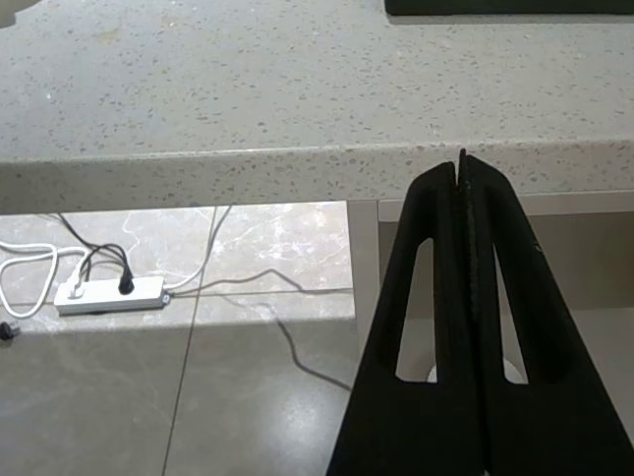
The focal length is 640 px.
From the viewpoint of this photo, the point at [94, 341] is fifty-one inches away.
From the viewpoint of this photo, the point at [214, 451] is forty-four inches away.
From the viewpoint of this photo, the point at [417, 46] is sixteen inches away.
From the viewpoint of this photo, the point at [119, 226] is fifty-nine inches away.
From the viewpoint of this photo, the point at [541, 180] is fourteen inches away.
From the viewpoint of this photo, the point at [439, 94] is fourteen inches away.
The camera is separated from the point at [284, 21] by seventeen inches.
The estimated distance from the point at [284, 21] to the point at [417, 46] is four inches.
